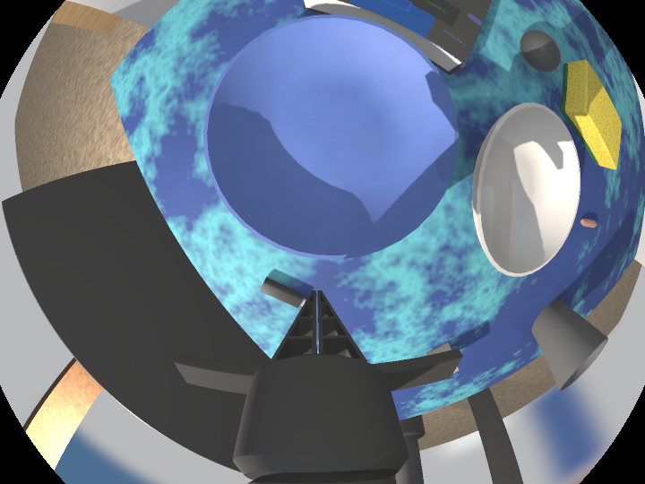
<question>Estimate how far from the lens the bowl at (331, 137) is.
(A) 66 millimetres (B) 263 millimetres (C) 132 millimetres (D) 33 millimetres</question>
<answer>C</answer>
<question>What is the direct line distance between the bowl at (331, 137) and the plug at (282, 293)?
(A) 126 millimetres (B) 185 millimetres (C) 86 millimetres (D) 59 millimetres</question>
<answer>A</answer>
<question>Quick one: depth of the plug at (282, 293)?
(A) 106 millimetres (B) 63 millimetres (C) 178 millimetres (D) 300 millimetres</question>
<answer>C</answer>
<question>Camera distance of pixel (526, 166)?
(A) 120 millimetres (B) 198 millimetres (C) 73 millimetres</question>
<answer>A</answer>
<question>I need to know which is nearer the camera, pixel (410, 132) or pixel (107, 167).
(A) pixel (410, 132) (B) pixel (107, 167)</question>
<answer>A</answer>
